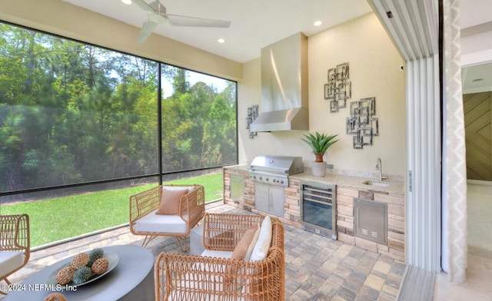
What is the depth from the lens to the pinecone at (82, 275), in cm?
129.5
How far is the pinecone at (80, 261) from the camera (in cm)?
137.4
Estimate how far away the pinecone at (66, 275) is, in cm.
127.5
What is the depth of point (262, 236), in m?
1.25
